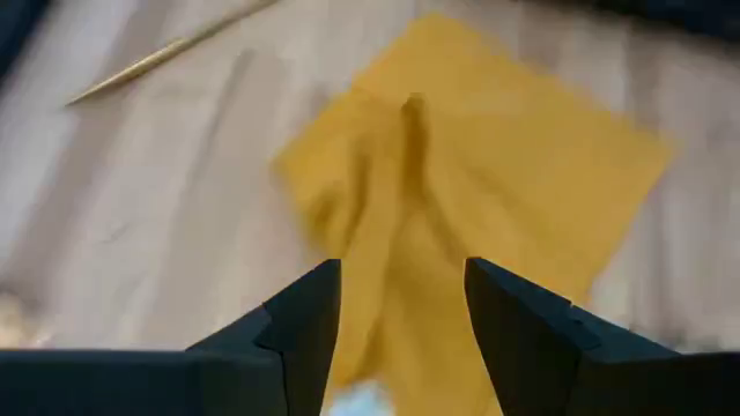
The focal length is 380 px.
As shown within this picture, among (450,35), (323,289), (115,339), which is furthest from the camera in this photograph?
(450,35)

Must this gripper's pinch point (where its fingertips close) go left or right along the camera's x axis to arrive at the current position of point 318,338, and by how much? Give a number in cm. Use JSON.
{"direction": "left", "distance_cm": 2.1}

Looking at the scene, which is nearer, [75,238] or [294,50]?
[75,238]

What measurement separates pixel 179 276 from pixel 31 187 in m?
0.114

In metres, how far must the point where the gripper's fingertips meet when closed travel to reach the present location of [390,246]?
0.137

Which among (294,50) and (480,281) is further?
(294,50)

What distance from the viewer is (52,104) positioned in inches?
10.03

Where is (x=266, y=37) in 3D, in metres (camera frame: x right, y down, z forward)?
(-0.082, -0.134, 0.286)

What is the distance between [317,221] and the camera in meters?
0.249

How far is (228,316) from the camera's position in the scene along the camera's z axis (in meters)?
0.232

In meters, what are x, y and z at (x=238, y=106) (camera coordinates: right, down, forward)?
(-0.097, -0.076, 0.269)

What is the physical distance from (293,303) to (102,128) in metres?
0.258

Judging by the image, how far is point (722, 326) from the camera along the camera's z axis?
0.263 meters

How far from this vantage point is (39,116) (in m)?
0.252

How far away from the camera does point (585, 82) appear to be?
30.7cm

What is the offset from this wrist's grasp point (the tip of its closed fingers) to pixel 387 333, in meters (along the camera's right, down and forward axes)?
(-0.001, 0.057, 0.123)

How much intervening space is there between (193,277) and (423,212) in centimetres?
15.5

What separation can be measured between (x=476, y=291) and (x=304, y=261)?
6.52 inches

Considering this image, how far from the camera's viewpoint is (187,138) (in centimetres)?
25.9

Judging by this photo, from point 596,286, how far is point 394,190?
6.20 inches

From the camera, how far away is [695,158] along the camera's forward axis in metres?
0.299

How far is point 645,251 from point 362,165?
0.713ft

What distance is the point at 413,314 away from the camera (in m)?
0.237

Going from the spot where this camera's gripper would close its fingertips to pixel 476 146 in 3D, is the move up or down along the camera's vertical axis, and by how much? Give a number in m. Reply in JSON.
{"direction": "up", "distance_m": 0.068}

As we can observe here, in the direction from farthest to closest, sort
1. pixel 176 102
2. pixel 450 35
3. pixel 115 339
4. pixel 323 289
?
pixel 450 35, pixel 176 102, pixel 115 339, pixel 323 289

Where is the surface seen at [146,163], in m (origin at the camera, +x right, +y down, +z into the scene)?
(-0.153, -0.033, 0.251)

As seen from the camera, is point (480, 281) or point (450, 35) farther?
point (450, 35)
